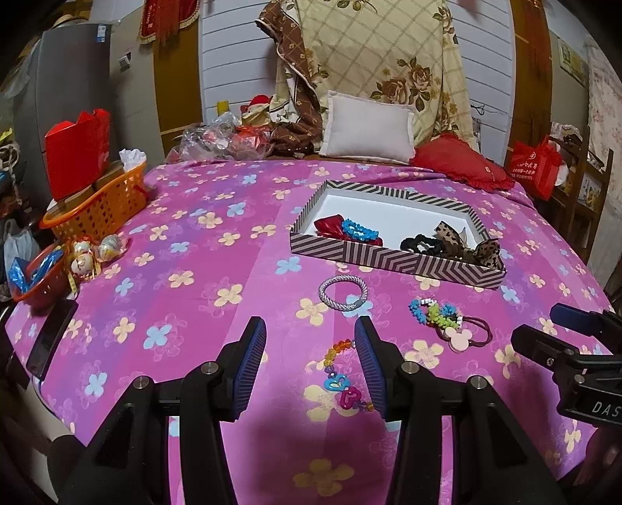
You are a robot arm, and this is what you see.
Of the point at (198, 110) and the point at (307, 124), the one nearer the lens is the point at (307, 124).
Of the point at (320, 176) and the point at (227, 133), the one nearer the lens is the point at (320, 176).
Of the point at (275, 311) and the point at (298, 397), the one nearer the lens is the point at (298, 397).
As the crow flies, the point at (198, 110) to the point at (275, 311) is 1.331 m.
